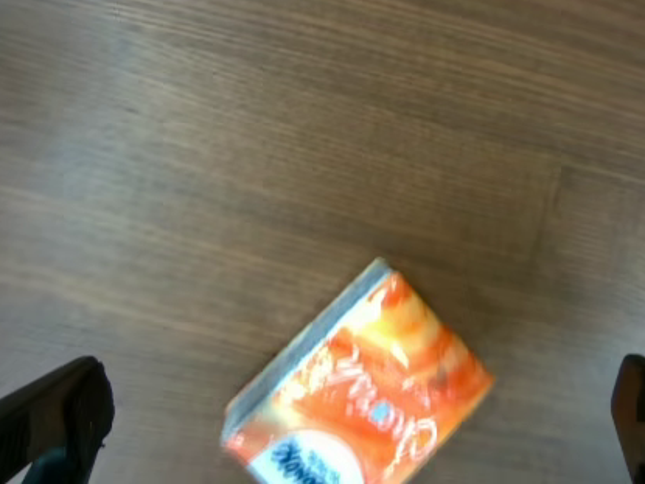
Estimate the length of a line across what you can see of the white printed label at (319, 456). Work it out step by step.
True size ≈ 2.9 cm
Edge pixels: (257, 456), (355, 456)
Size in pixels = 355 - 257 = 98 px
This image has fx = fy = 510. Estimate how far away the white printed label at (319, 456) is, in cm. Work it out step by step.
Depth = focal length * true size / size in pixels = 510 * 2.9 / 98 = 15.1 cm
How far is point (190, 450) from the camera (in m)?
0.171
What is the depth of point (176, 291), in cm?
17.1
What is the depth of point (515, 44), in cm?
19.5
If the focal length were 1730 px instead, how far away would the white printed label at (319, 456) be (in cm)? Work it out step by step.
Depth = focal length * true size / size in pixels = 1730 * 2.9 / 98 = 51.2 cm
